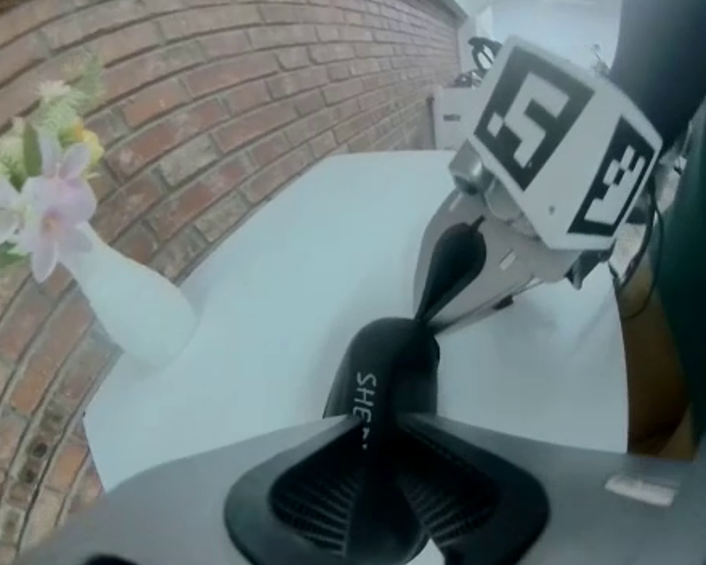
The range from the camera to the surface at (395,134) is 0.98 m.
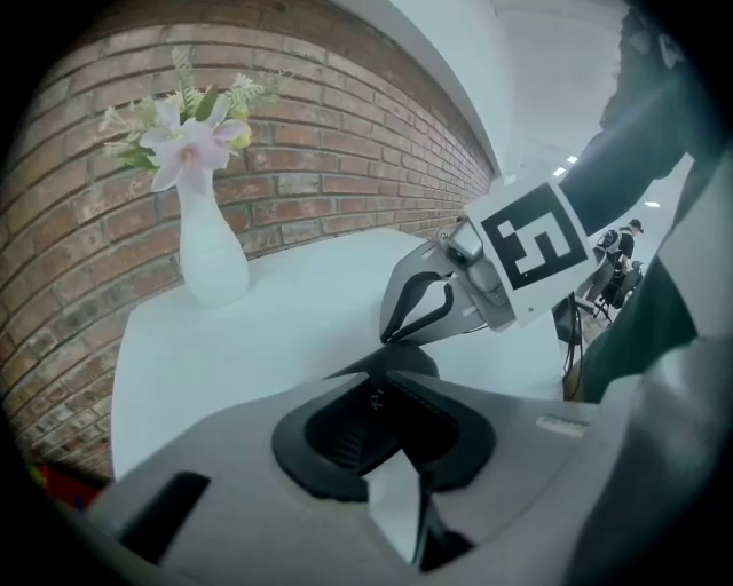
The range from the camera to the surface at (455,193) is 1.11 m.
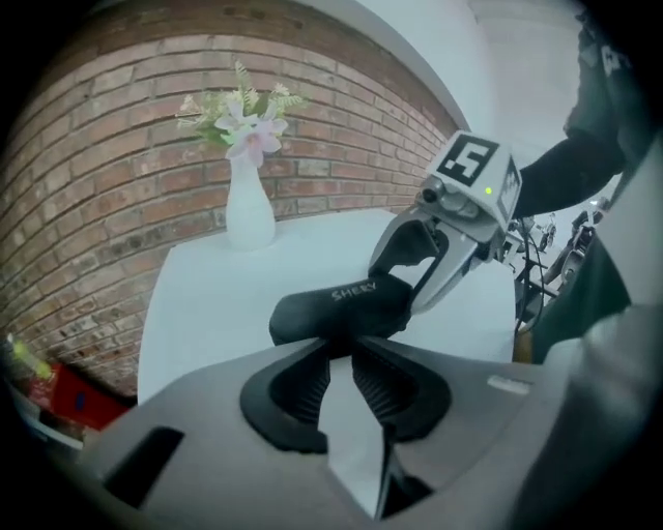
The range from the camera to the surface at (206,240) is 0.33 m.
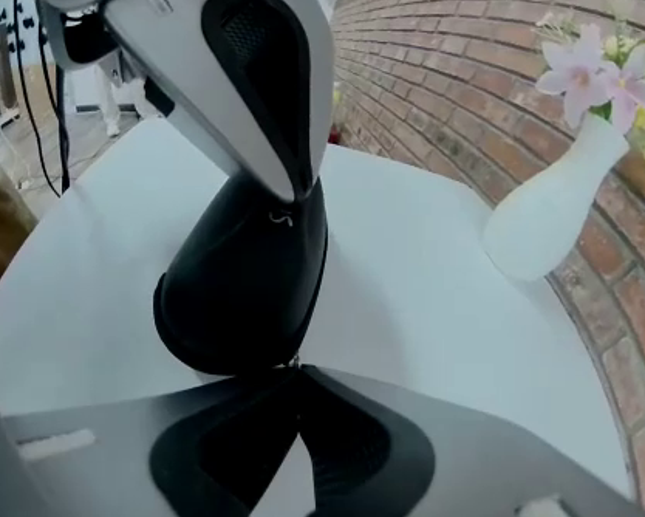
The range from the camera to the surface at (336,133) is 1.19 m.
